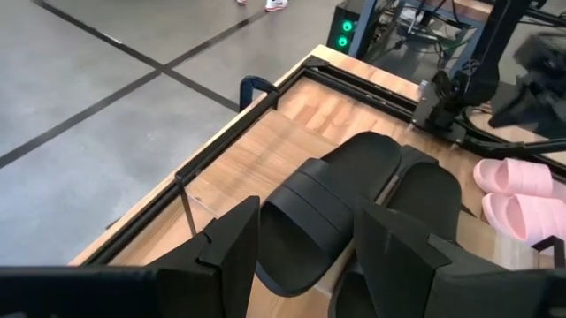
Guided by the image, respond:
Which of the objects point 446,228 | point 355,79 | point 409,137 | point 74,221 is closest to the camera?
point 446,228

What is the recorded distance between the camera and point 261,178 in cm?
37.4

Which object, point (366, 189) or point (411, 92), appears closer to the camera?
point (366, 189)

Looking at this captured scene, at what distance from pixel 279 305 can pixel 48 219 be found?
4.765 ft

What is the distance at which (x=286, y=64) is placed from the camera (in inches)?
95.83

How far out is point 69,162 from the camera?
5.111ft

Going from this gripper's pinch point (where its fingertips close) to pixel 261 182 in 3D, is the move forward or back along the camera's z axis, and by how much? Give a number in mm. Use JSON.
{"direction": "forward", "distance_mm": 260}

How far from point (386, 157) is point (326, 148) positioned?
3.43 inches

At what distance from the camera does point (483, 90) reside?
1.829 feet

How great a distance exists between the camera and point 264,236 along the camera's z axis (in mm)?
298

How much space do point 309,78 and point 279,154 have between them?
44.8 centimetres

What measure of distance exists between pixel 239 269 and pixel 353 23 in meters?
2.314

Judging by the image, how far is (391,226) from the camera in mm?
79

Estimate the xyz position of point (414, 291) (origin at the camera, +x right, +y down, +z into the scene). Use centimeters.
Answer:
(3.0, 3.0, 6.6)

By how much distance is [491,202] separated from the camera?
1.820 feet

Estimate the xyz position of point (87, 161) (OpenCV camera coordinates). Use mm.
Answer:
(-1097, -3, 1581)

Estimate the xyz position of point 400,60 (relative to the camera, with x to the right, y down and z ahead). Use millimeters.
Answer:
(1008, -887, 2493)

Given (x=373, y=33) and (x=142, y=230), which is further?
(x=373, y=33)

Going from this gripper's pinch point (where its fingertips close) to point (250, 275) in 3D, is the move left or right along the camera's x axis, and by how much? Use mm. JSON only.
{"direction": "left", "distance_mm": 21}

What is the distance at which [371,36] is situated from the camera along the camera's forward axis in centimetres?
208.4

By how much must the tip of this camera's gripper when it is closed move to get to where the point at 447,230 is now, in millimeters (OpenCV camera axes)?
(175, 59, 214)

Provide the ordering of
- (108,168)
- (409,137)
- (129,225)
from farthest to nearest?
1. (108,168)
2. (409,137)
3. (129,225)

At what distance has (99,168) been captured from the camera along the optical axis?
156.1 cm

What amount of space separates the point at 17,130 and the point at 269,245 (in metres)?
2.076

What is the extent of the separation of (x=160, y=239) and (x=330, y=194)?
0.305 meters

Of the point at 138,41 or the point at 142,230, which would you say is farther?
the point at 138,41

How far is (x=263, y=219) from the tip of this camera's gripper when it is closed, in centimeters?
20.9
